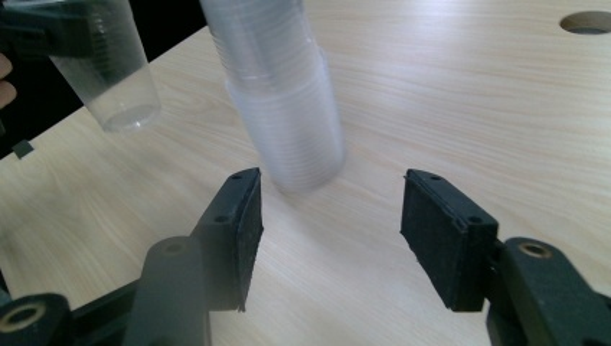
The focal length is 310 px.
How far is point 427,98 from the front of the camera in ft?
0.962

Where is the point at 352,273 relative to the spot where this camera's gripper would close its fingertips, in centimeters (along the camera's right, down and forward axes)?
(2.1, 5.8, 8.8)

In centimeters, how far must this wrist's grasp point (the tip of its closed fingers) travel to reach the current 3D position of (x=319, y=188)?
14.1

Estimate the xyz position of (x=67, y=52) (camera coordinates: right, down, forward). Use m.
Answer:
(-0.139, -0.070, 0.181)

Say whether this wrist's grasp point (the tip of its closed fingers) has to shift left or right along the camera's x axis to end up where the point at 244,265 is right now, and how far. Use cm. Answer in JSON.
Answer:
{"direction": "left", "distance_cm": 2.4}

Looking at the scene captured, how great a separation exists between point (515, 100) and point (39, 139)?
0.585 meters

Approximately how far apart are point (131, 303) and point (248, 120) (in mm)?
165

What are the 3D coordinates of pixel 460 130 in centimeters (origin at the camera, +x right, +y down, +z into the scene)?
(12.8, -3.5, 25.7)

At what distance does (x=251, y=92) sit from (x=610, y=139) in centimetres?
24.9

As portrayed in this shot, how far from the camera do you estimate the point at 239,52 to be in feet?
0.589

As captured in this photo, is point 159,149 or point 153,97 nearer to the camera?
point 153,97

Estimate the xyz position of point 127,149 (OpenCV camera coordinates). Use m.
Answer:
(-0.208, -0.027, 0.366)

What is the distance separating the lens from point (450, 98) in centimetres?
28.5

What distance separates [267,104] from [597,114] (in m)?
0.246

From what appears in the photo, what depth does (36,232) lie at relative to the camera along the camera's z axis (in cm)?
30.6

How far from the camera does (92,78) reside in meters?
0.200

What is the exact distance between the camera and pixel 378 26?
0.411 meters

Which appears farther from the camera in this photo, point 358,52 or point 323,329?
point 358,52

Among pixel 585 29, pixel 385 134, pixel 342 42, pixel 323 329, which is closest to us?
pixel 323 329

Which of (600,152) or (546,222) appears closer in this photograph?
(546,222)

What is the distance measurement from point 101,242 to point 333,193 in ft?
0.685

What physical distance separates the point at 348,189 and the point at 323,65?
0.095m

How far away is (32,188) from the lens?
0.363 metres

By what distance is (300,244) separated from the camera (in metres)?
0.224

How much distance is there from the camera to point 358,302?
187 mm

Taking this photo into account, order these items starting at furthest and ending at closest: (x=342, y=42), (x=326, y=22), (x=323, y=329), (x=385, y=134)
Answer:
(x=326, y=22), (x=342, y=42), (x=385, y=134), (x=323, y=329)

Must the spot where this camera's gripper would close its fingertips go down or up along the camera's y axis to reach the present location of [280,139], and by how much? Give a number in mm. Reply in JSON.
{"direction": "up", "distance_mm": 30}
